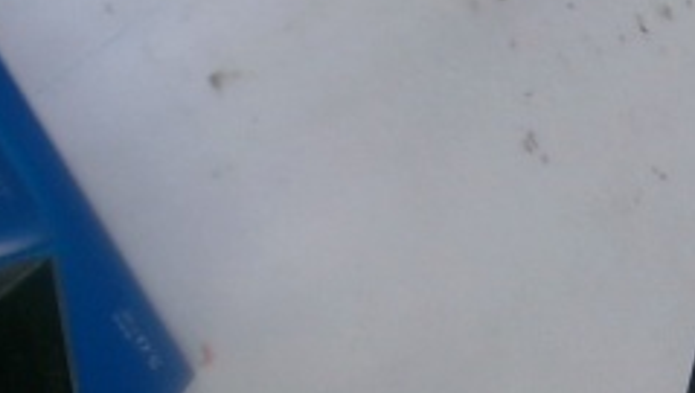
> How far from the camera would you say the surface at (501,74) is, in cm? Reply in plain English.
Estimated at 28.6 cm.
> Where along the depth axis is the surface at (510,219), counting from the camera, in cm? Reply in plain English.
Looks like 29.6 cm.
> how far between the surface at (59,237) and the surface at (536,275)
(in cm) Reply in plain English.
About 21.6 cm apart.
